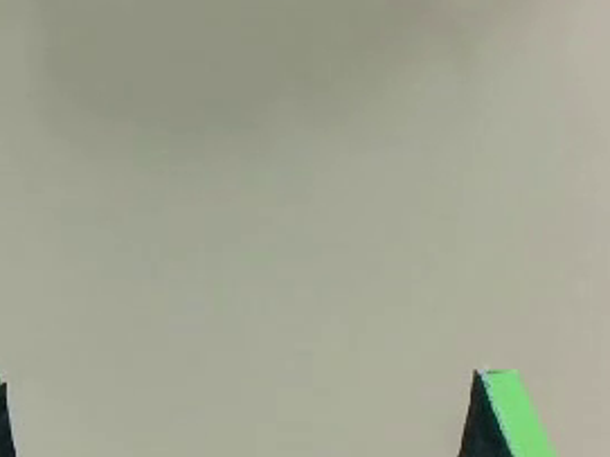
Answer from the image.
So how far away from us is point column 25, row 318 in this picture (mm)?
Around 417 mm.
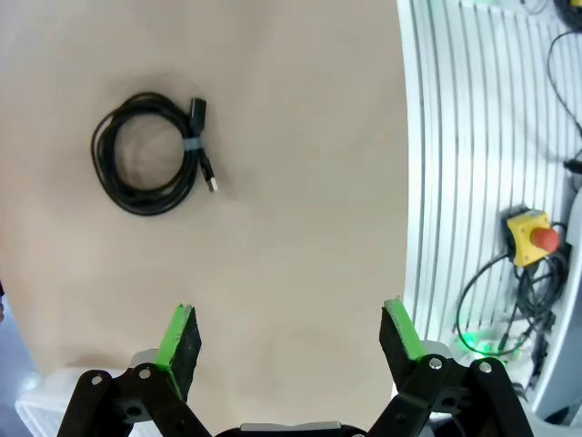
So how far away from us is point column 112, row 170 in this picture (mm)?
Around 321 mm.
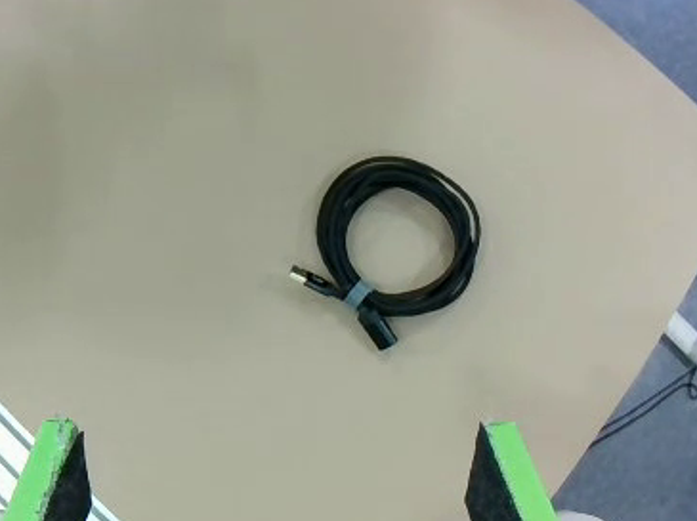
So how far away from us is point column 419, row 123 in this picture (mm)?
Around 562 mm.
